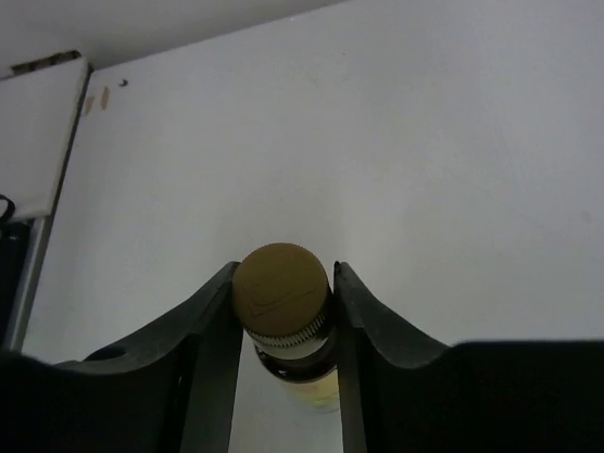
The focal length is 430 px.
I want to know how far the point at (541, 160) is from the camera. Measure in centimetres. It's 26.9 centimetres away.
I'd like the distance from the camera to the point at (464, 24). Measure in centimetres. Approximately 33.4 centimetres.
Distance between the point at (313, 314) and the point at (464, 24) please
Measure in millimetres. They're about 314 millimetres apart.
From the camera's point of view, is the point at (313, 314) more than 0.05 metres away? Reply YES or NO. YES
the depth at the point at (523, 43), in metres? Looks like 0.310 metres.
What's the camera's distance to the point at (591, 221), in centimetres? It's 24.5 centimetres away.
